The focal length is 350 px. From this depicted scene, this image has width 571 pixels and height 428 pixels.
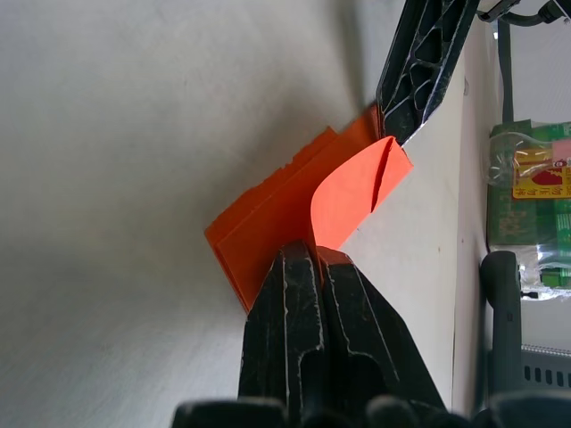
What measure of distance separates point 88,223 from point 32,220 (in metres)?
0.010

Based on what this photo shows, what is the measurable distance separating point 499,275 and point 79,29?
1.195 ft

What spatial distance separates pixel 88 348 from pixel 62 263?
0.019 meters

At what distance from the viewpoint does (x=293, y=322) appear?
0.206ft

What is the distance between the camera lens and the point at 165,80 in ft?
0.294

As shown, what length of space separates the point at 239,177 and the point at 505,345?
1.023ft

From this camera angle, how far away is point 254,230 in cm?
10.4

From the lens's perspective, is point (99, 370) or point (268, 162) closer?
point (99, 370)

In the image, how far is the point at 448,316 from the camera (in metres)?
0.253

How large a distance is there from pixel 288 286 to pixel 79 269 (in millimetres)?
43

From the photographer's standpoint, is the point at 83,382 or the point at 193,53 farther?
the point at 193,53

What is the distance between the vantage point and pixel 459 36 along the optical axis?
137mm

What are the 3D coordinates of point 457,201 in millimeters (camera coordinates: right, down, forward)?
(143, -8, 290)

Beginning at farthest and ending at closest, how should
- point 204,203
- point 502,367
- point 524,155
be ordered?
point 524,155 → point 502,367 → point 204,203

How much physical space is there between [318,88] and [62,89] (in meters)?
0.101

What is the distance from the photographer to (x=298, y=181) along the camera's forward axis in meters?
0.120

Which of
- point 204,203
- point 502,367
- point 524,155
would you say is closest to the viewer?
point 204,203

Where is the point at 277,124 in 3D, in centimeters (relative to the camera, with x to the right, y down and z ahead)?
(-0.3, -3.1, 12.4)

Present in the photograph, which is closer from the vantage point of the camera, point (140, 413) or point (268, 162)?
point (140, 413)

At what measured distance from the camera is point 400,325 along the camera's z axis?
6.5cm

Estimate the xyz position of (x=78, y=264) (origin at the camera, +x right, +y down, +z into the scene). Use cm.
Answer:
(-4.3, 1.1, 7.1)

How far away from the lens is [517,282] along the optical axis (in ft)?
1.059

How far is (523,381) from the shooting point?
28.8 cm
